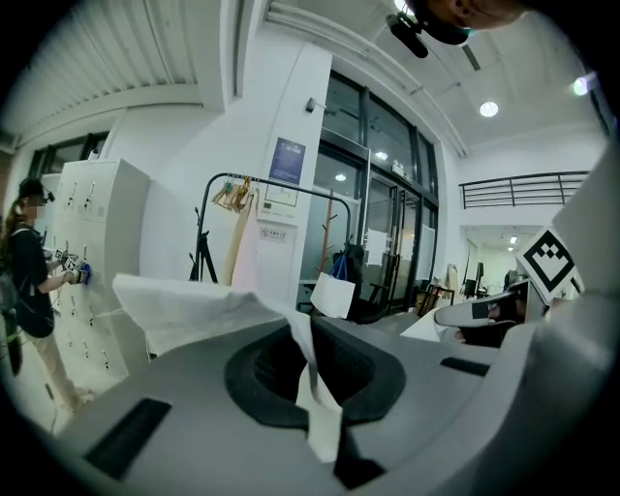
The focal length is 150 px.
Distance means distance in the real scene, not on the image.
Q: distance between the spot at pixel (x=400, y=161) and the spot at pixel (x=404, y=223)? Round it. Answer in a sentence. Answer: That's roughly 1.5 m.
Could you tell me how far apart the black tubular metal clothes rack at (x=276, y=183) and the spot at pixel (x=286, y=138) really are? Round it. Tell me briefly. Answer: Looks like 0.8 m.
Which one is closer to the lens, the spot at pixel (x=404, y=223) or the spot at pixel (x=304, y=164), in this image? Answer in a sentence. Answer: The spot at pixel (x=304, y=164) is nearer.
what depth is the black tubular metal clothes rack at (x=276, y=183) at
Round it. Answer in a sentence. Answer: It's roughly 0.9 m from the lens.
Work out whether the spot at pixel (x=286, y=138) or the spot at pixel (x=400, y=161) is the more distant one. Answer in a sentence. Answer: The spot at pixel (x=400, y=161) sits farther back.
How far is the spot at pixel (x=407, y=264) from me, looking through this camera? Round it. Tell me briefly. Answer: 2.6 m from the camera.
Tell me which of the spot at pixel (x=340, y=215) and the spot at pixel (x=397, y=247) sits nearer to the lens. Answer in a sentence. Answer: The spot at pixel (x=340, y=215) is nearer.
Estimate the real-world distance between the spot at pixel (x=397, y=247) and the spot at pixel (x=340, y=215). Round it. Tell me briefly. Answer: About 1.3 m.
